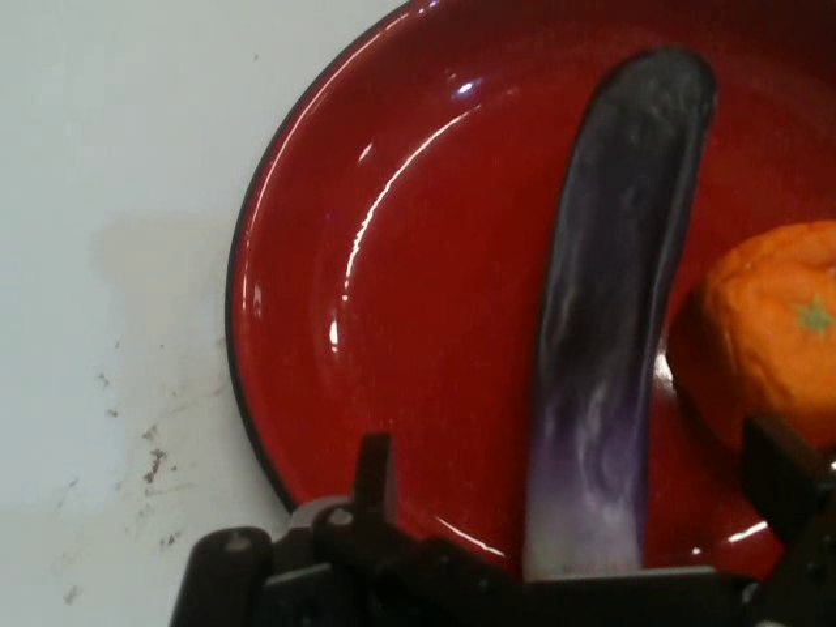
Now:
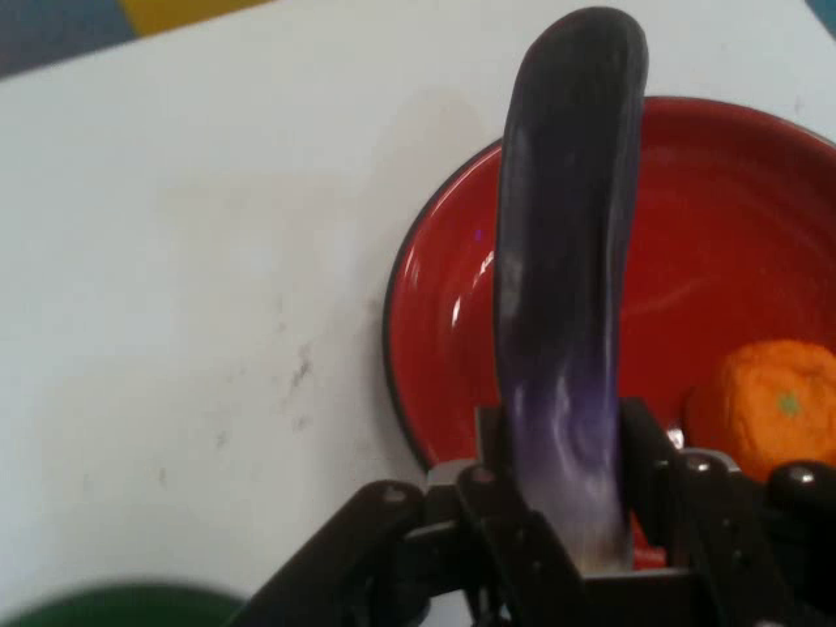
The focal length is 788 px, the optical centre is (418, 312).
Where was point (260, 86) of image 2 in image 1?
[15, 110]
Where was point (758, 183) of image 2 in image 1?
[671, 36]
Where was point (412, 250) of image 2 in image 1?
[244, 261]
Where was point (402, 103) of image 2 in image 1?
[199, 76]
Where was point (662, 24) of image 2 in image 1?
out of view
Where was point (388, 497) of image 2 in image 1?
on the gripper
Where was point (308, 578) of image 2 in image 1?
on the gripper
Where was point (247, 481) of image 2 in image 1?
out of view
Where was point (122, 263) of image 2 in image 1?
out of view
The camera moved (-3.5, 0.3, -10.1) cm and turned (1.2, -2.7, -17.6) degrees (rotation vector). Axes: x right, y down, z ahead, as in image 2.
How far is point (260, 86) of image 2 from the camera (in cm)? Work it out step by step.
Match in image 1: (15, 110)
Lens distortion: small
Corrected for the turn = (15, 110) rotated by (-1.2, 2.7, 17.6) degrees = (137, 28)
Parallax in x = 137 - 260 = -123 px
Pixels from centre = 137 - 418 = -281 px
Depth = (focal length × move right - pixels from centre × move ahead) / parallax = (788 × (-3.5) - (-281) × (-10.1)) / (-123) = (-2758 - 2838.1) / (-123) = -5596.1 / (-123) = 45.5 cm
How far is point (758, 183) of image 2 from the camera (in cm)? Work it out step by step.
Match in image 1: (671, 36)
Lens distortion: small
Corrected for the turn = (671, 36) rotated by (-1.2, 2.7, 17.6) degrees = (781, 145)
Parallax in y = 145 - 183 = -38 px
Pixels from centre = 145 - 312 = -167 px
Depth = (focal length × move down - pixels from centre × move ahead) / parallax = (788 × 0.3 - (-167) × (-10.1)) / (-38) = (236.4 - 1686.7) / (-38) = -1450.3 / (-38) = 38.2 cm
